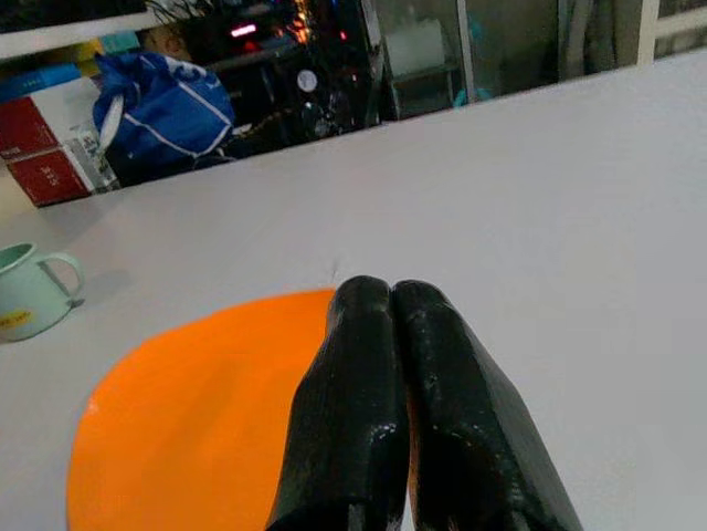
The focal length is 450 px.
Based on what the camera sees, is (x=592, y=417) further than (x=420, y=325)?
Yes

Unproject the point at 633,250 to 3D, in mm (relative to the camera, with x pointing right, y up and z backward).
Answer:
(193, 6, -307)

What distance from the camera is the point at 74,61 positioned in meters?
0.96

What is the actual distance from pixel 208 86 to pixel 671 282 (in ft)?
3.12

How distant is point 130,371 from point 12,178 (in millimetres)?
844

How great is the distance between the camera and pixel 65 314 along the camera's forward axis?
47.0 centimetres

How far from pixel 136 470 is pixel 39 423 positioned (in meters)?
0.11

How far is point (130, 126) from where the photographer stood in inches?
35.70

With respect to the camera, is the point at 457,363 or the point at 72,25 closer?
the point at 457,363

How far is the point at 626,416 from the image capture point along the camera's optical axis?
20.9cm

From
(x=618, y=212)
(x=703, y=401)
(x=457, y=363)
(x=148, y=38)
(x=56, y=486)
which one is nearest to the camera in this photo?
(x=457, y=363)

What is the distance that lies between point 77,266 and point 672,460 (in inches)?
21.04

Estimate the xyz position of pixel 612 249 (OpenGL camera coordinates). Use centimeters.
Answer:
(18.3, 0.7, -31.3)

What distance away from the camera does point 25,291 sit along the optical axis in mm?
443

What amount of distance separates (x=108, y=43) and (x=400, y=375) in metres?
1.16

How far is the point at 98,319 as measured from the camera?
1.411 feet

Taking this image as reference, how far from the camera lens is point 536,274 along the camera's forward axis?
31.3cm

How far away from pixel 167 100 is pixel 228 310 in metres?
0.71

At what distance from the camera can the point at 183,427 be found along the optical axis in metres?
0.28

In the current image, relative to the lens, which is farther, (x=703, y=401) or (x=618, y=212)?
(x=618, y=212)

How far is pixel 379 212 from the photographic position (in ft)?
1.52

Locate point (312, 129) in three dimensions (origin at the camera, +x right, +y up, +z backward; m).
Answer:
(-0.102, 0.314, -1.075)

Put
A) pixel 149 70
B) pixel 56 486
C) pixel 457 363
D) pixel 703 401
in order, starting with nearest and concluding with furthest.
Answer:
pixel 457 363, pixel 703 401, pixel 56 486, pixel 149 70
